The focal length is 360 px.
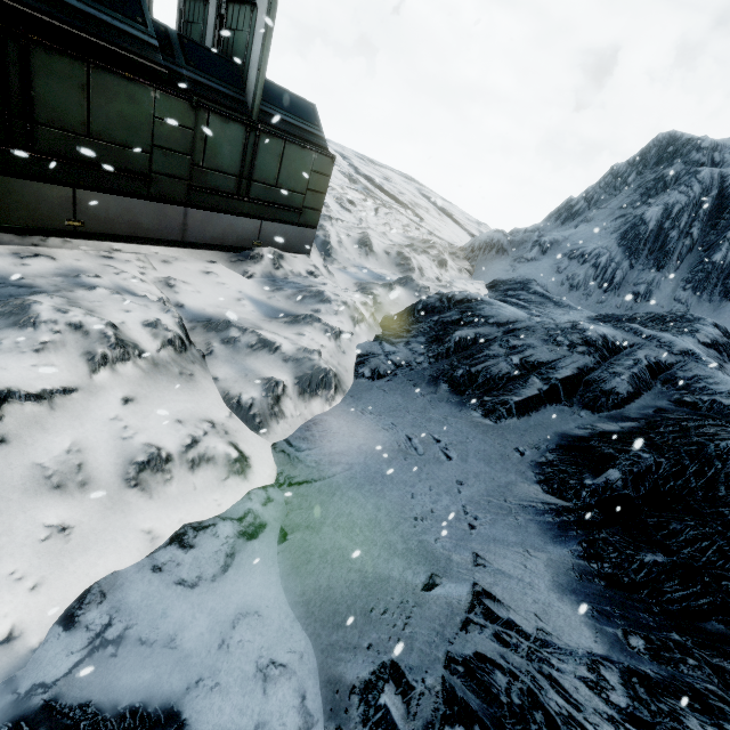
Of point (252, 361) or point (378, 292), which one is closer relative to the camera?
point (252, 361)

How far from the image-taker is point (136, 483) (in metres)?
3.66

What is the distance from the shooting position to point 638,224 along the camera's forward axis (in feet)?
59.0

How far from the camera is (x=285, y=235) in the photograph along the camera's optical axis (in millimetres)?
9359

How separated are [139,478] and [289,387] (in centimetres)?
233

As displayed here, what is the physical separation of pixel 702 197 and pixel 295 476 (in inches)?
899

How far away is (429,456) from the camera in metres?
5.30

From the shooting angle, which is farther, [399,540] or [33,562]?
[399,540]

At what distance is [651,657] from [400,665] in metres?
2.09

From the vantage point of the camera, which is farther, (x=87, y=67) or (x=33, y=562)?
(x=87, y=67)

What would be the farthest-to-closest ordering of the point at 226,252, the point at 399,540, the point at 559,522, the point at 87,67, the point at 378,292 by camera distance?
the point at 378,292, the point at 226,252, the point at 87,67, the point at 559,522, the point at 399,540

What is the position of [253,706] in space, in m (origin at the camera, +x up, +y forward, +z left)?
(-2.58, 2.76, 0.84)

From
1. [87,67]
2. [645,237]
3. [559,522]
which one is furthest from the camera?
[645,237]

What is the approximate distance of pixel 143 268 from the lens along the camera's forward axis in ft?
22.1

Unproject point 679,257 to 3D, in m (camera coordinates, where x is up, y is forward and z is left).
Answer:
(5.09, 17.25, -14.85)

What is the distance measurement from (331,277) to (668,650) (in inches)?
375

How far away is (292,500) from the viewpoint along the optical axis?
441 cm

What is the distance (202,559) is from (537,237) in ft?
76.6

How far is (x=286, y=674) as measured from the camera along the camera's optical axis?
2.99 metres

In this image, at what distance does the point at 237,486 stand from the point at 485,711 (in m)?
3.08

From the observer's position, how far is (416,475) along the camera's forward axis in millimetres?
4977

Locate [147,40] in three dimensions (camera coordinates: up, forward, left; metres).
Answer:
(4.78, 5.38, 3.20)

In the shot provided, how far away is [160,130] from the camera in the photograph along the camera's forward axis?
629 cm
